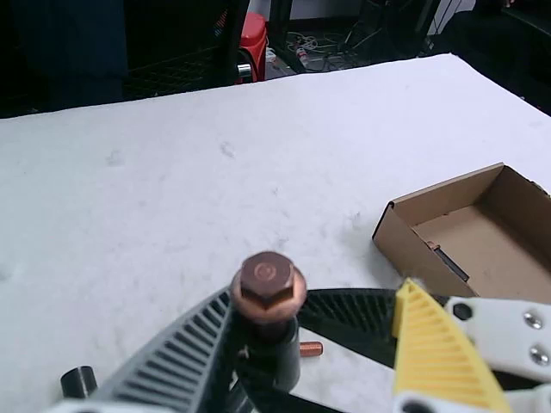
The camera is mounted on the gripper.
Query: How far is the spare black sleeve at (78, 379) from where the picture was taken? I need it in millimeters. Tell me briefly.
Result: I'd estimate 277 mm.
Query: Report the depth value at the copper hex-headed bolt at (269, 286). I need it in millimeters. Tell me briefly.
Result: It's roughly 113 mm from the lens.
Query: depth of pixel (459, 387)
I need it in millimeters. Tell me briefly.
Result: It's 83 mm away.
